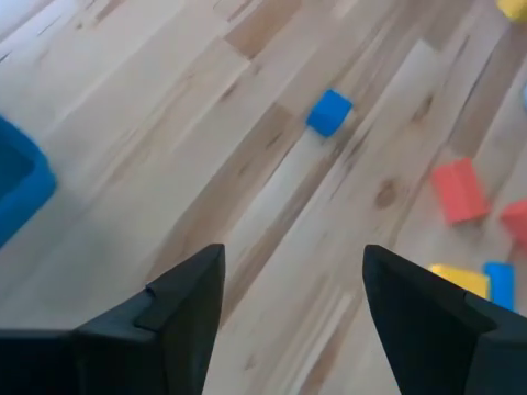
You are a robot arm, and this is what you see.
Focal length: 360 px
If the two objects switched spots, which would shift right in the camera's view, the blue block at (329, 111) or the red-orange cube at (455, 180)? the blue block
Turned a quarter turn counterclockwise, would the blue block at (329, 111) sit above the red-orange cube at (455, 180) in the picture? no
